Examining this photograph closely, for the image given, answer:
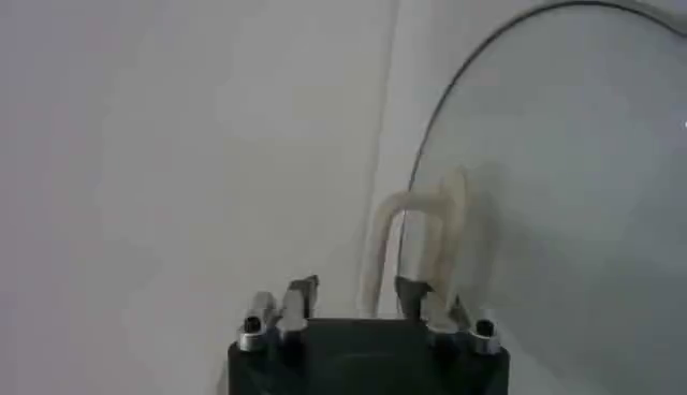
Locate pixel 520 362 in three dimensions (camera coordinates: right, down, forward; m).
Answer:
(0.080, 0.073, 0.160)

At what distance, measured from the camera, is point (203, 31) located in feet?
1.518

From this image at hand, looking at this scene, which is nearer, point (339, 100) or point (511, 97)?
point (511, 97)

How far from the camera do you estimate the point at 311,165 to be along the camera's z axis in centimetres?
51.0

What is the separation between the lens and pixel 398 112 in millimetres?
396

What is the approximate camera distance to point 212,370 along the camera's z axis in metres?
0.582

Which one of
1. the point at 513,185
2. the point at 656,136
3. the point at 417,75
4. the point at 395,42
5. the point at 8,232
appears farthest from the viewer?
the point at 8,232

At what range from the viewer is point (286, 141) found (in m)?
0.500

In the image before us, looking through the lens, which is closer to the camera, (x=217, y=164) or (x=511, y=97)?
(x=511, y=97)

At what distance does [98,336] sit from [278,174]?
1.292ft

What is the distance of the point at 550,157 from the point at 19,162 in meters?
0.640

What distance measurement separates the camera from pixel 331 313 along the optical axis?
566mm

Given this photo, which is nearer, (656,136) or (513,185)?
(656,136)

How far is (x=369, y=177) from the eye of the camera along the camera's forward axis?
0.514 meters

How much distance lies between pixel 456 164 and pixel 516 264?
0.090m

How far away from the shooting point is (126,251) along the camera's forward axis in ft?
1.734

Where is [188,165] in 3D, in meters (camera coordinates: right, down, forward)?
(-0.222, -0.052, 0.502)

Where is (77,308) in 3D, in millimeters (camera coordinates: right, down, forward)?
(-415, 166, 547)

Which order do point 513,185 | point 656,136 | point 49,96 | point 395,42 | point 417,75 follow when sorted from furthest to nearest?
point 49,96 > point 395,42 > point 417,75 > point 513,185 > point 656,136

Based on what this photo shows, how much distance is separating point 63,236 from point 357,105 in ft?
1.549

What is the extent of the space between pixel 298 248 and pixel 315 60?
0.885 feet

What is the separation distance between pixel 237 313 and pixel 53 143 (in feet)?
1.170

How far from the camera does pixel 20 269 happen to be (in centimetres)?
52.9
